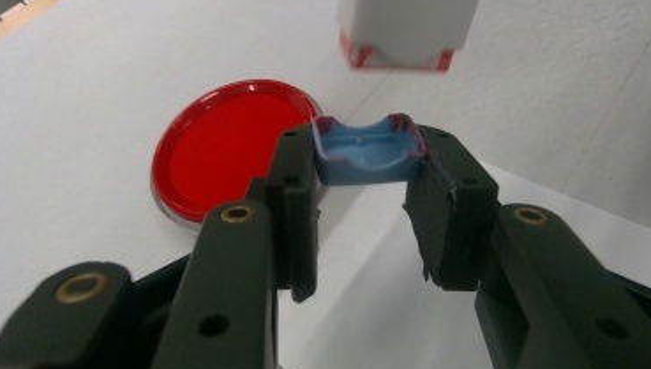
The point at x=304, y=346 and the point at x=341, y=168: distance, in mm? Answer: About 74 mm.
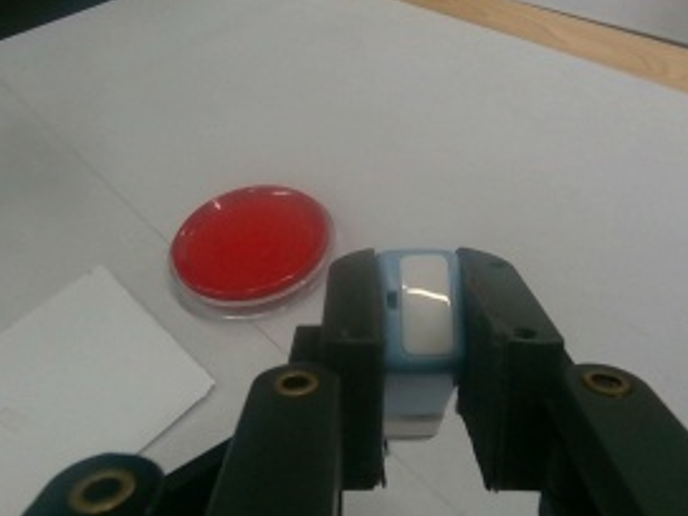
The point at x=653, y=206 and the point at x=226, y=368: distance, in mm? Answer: About 223 mm.
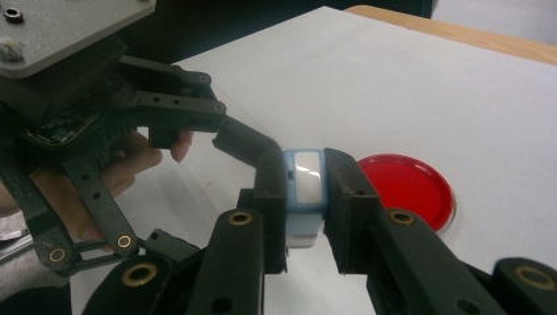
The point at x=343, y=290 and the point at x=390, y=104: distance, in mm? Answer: About 205 mm.
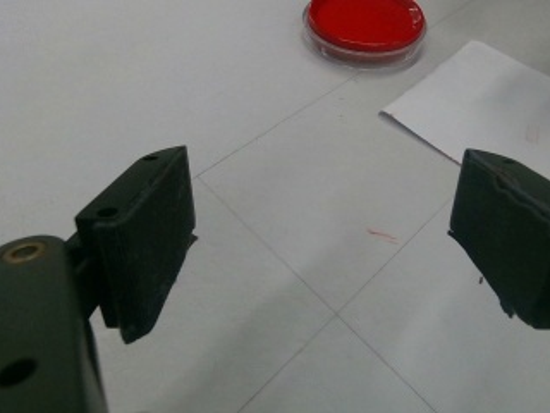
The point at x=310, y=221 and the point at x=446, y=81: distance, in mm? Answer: About 131 mm.
